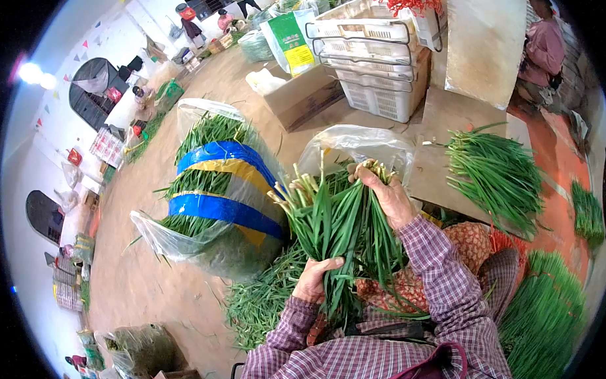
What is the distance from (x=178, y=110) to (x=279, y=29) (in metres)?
0.827

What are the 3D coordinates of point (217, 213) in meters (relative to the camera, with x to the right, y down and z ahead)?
(-0.223, 0.060, 0.494)

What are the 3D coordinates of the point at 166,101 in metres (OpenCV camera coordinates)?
(-2.367, -1.520, 2.662)

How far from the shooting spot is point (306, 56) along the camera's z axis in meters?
1.050

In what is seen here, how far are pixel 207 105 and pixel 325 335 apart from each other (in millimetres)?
736

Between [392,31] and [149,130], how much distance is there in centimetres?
371.0

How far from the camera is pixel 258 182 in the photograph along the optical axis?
0.590 m

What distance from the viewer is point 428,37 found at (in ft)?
1.520

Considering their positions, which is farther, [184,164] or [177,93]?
[177,93]

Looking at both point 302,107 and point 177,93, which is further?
point 177,93

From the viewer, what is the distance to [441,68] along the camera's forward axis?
751 millimetres

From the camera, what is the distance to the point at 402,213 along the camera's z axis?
0.272m

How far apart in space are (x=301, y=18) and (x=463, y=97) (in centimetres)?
105.8

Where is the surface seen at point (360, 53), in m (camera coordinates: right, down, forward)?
(0.239, -0.584, 0.700)

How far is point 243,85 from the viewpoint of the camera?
6.326 feet

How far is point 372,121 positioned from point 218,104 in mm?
785

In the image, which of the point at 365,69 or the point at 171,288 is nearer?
the point at 365,69

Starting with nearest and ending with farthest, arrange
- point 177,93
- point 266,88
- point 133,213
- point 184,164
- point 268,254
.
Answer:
point 133,213
point 184,164
point 268,254
point 266,88
point 177,93

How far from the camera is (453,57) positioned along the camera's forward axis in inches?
16.39

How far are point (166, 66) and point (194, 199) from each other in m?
5.434

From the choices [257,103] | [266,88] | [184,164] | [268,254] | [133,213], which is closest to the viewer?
[133,213]

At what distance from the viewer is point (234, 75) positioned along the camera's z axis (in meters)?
2.217

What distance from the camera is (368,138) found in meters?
0.596
